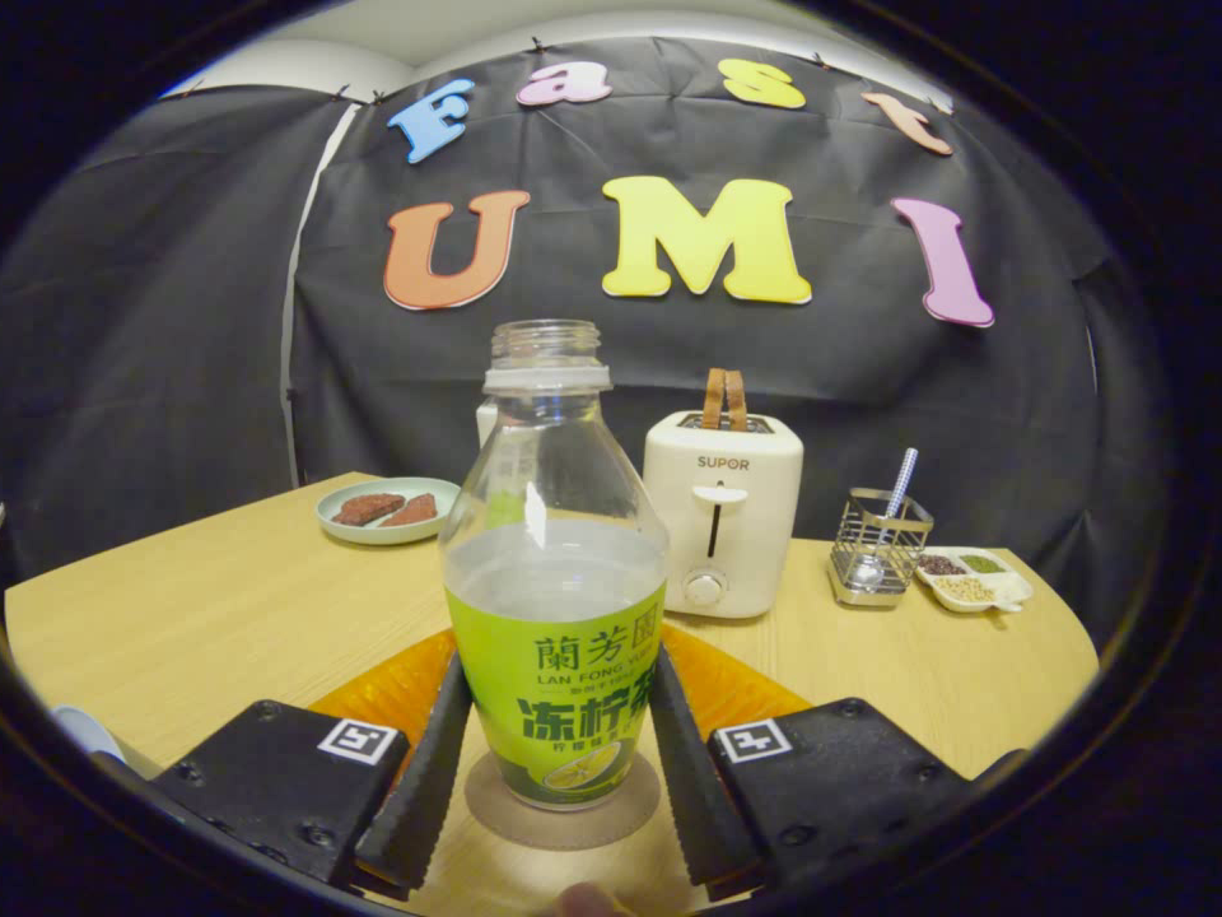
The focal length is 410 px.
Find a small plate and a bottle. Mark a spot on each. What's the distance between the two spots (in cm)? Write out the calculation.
Small plate: at (368, 533), depth ≈ 43.3 cm
Bottle: at (555, 533), depth ≈ 9.4 cm
Offset in the image plane ≈ 23.6 cm
Depth offset = 43.3 − 9.4 = 33.9 cm
Total distance = √(offset in the image plane² + depth offset²) = √(23.6² + 33.9²) = 41.3 cm
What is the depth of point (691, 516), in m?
0.305
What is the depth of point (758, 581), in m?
0.300
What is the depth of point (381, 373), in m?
0.728
